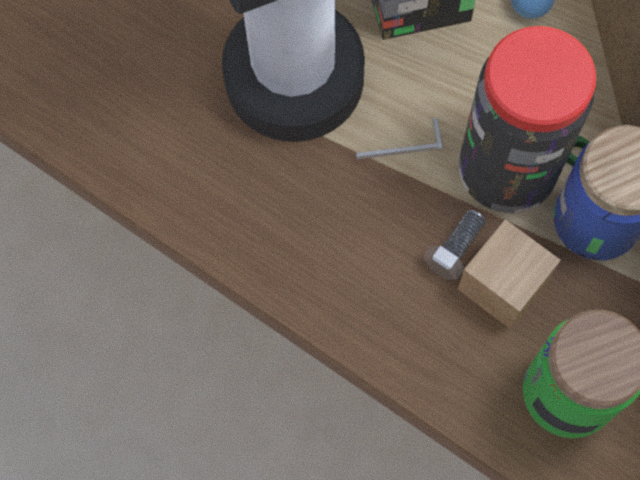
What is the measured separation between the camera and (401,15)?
86.1 cm

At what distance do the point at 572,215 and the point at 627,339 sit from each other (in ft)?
0.369

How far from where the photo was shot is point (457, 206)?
2.783 ft

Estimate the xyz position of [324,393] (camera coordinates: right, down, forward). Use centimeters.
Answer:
(0.6, 19.0, 147.8)

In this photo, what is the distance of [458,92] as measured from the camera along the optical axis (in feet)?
2.875

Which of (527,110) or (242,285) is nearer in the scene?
(527,110)

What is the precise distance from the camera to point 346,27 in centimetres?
85.6

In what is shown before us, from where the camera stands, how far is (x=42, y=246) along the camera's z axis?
1545 millimetres

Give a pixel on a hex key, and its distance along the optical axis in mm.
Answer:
(408, 149), 857 mm

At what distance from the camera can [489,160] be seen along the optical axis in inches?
30.40

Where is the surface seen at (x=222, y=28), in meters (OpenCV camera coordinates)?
(-0.073, -0.159, 0.897)

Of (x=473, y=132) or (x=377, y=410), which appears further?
(x=377, y=410)

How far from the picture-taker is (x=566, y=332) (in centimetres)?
70.8

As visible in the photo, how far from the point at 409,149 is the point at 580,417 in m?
0.237

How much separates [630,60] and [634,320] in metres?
0.179

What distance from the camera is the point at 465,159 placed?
81.6cm

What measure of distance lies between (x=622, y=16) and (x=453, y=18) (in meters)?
0.124

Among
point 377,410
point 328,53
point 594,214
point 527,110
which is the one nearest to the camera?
point 527,110
